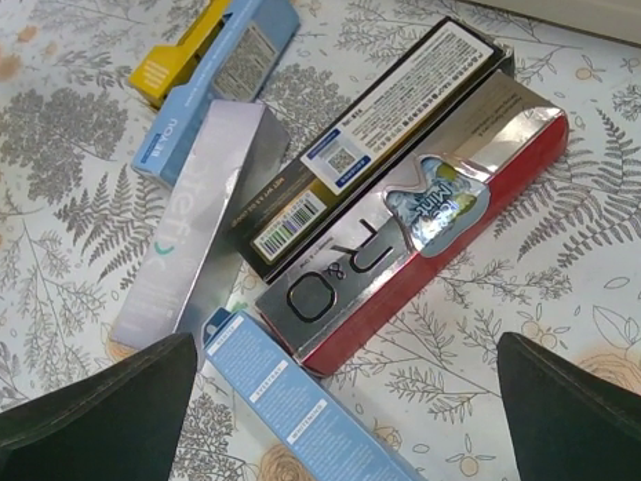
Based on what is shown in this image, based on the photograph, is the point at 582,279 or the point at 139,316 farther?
the point at 139,316

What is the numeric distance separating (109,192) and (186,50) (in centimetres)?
12.1

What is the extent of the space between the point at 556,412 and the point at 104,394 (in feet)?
0.282

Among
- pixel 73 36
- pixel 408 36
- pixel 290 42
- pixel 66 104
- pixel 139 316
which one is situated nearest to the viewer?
pixel 139 316

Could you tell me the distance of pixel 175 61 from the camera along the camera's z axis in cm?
39.9

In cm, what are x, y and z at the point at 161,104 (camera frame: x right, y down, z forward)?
(-11.3, -9.7, 40.2)

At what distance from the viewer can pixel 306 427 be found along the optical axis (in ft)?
0.854

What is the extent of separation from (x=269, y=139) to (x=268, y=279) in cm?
10.4

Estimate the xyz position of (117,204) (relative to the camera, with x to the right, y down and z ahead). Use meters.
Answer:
(-0.151, -0.026, 0.414)

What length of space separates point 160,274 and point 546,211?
0.226 metres

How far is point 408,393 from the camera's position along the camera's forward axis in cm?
28.5

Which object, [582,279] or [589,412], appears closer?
[589,412]

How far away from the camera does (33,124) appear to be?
486 millimetres

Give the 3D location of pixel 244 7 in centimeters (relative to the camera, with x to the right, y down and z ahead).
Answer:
(-5.1, -15.9, 38.3)

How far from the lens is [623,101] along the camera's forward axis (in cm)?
30.5

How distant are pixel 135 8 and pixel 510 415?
0.489m

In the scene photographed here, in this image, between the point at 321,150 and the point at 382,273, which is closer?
the point at 382,273

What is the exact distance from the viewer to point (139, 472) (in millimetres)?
111

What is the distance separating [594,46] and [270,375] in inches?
10.70

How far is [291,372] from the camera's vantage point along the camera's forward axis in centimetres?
27.5

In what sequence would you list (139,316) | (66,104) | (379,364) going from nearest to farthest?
(379,364)
(139,316)
(66,104)

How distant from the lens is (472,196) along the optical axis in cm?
27.4

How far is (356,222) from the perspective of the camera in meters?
0.290
